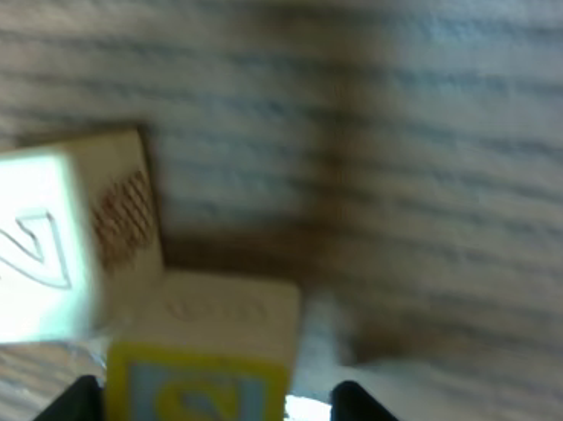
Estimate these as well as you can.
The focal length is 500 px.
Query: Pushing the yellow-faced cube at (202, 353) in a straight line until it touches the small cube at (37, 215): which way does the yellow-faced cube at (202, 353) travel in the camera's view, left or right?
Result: Left
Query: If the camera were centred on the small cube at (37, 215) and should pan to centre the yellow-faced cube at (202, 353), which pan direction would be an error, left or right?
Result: Left
